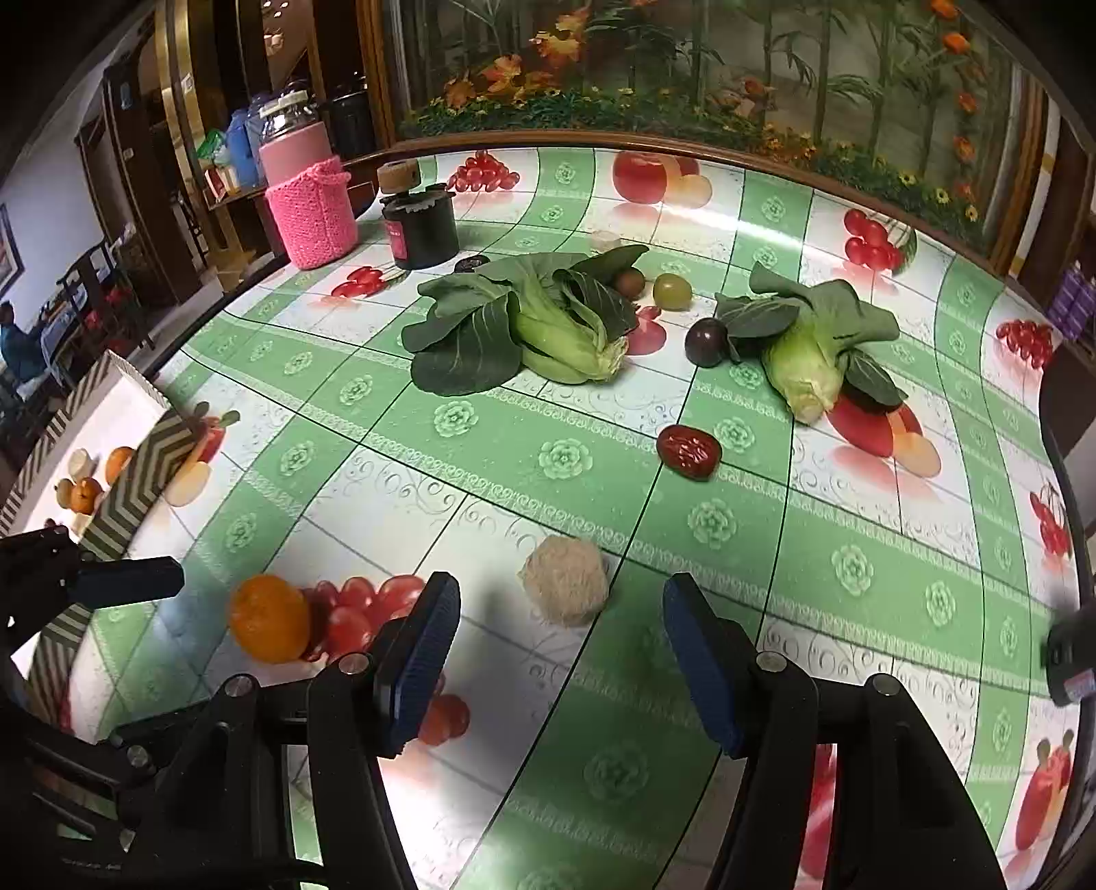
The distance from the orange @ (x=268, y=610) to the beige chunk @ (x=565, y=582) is 0.10 m.
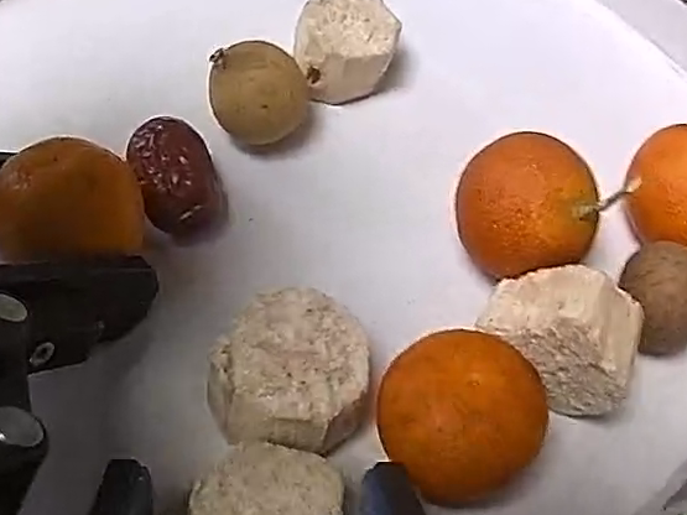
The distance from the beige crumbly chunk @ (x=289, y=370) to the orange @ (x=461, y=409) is 0.03 m.
